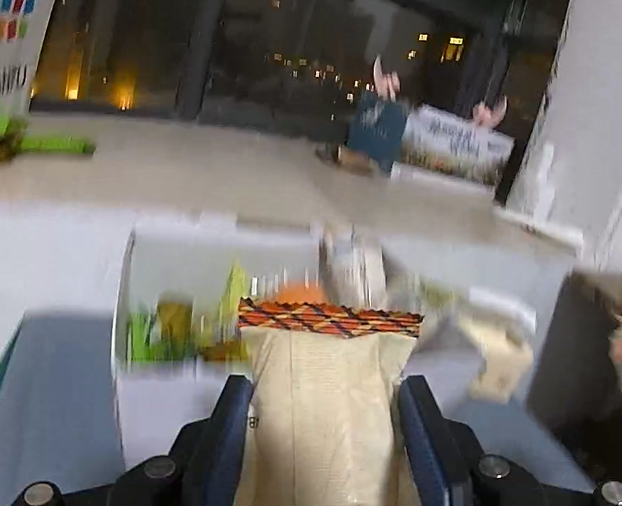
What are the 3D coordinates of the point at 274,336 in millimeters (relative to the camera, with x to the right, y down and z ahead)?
(-11, 25, 127)

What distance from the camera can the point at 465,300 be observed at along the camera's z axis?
424 mm

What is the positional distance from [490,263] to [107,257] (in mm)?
519

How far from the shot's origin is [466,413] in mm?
426

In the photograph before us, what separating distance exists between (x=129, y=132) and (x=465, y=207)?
646 millimetres

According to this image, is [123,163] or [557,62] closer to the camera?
[123,163]

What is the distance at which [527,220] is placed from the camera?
779 mm

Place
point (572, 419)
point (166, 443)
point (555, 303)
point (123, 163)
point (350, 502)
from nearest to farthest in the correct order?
point (350, 502), point (166, 443), point (123, 163), point (555, 303), point (572, 419)

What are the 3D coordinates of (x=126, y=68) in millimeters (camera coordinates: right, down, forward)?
(-408, -411, 806)

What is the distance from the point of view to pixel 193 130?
816mm

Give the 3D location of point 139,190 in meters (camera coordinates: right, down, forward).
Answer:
(-0.196, -0.073, 0.452)

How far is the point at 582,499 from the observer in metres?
0.062

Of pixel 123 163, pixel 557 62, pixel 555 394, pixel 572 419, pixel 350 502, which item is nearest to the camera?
pixel 350 502

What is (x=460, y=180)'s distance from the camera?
2.896ft

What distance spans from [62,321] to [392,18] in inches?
37.69

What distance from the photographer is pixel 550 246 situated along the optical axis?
2.303ft

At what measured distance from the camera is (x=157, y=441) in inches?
9.69

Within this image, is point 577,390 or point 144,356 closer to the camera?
point 144,356

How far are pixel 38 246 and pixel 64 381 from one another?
0.145 m

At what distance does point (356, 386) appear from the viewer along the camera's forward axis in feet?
0.382

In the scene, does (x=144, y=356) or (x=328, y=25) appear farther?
(x=328, y=25)

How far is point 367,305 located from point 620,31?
31.85 inches

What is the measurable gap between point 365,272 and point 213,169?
294 mm
